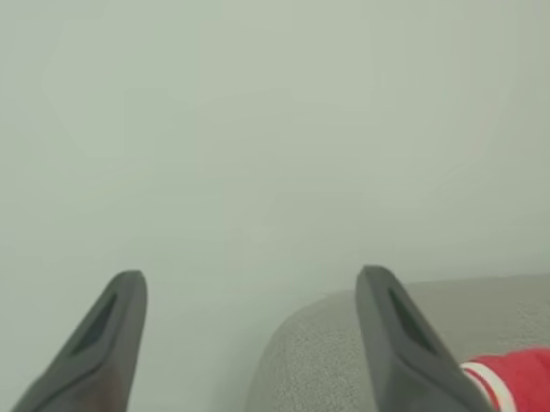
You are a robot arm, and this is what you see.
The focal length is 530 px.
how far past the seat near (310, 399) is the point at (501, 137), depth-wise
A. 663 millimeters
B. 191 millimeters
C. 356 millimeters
B
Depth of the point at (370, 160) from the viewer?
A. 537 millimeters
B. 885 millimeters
A
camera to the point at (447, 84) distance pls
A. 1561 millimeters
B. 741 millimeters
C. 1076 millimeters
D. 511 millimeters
D
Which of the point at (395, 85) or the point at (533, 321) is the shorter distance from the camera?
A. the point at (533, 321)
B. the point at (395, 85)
A
